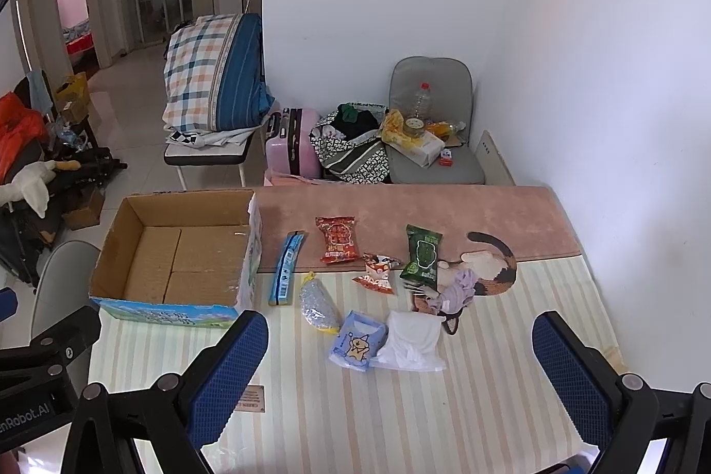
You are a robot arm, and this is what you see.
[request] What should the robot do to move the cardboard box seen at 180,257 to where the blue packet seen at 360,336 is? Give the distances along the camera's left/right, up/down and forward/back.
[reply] 39.5cm to the right, 11.9cm down, 4.0cm back.
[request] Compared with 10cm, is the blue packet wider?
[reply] No.
